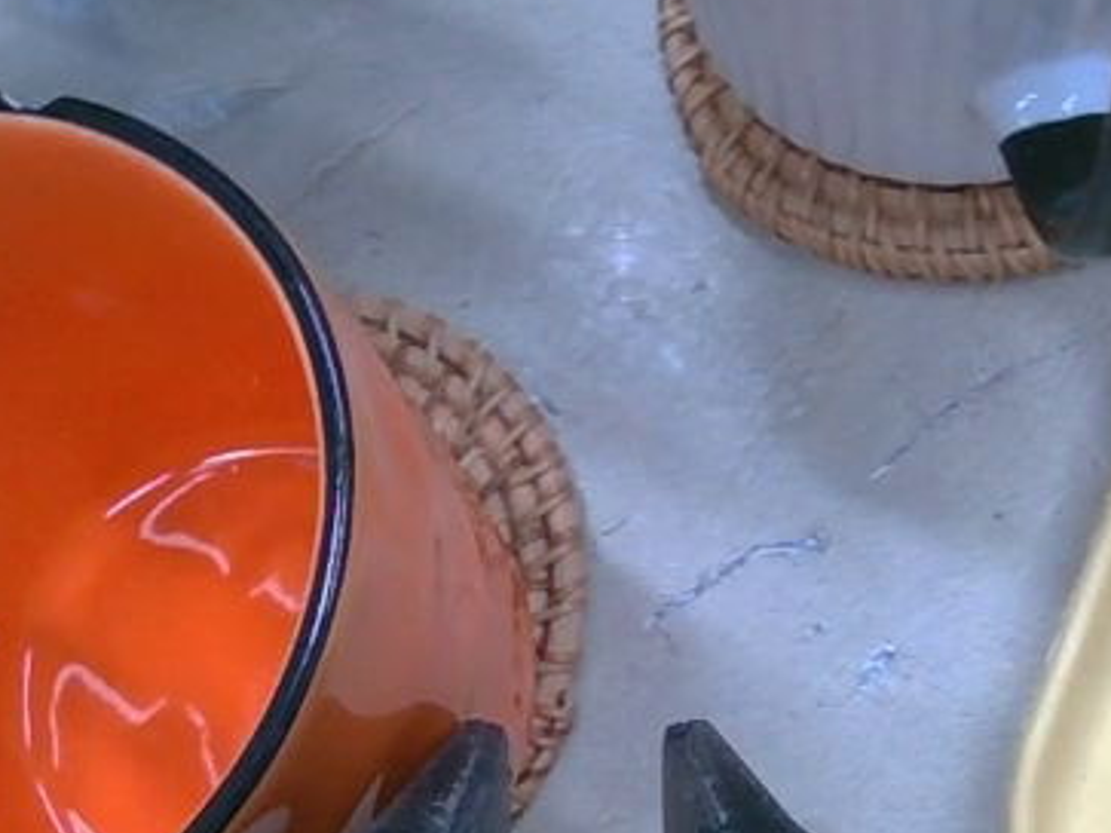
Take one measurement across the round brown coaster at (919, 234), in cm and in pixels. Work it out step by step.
Actual size ≈ 6.4 cm
Opposite edges: (665, 60), (993, 280)
Size in the image = √((993 − 665)² + (280 − 60)²) = 395 px
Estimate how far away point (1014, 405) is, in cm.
19.3
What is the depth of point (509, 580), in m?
0.186
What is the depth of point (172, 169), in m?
0.122
